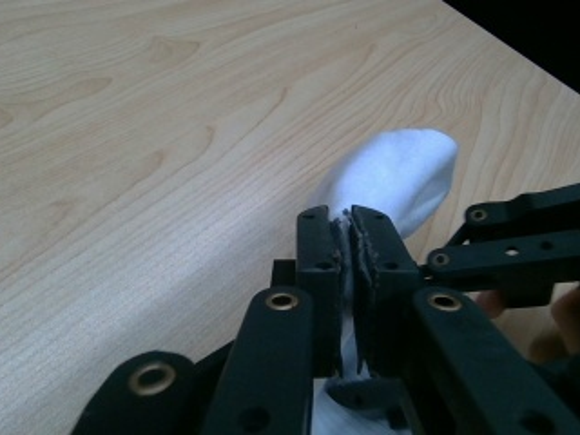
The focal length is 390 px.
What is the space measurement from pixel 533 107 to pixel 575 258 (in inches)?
10.79

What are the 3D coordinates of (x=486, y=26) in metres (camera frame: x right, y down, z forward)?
(0.223, -0.217, 0.436)

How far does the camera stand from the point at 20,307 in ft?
0.468

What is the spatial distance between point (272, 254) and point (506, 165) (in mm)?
195

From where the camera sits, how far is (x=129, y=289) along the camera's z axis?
0.157 metres

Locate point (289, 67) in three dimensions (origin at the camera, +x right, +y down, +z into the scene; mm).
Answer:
(0, -103, 270)

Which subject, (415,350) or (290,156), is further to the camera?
(290,156)

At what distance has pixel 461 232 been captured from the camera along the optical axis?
15.2 centimetres

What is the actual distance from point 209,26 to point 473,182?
0.681 feet

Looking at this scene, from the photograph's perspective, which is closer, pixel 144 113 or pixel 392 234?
pixel 392 234

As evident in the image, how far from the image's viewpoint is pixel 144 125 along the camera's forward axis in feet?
0.673

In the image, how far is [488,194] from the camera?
251 mm

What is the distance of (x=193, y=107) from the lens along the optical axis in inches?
8.78

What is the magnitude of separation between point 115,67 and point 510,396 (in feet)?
0.791

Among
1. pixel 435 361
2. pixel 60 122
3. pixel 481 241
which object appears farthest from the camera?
pixel 60 122

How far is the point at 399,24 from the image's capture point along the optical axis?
355mm

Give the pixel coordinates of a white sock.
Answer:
[397, 178]

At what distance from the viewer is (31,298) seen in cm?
14.5
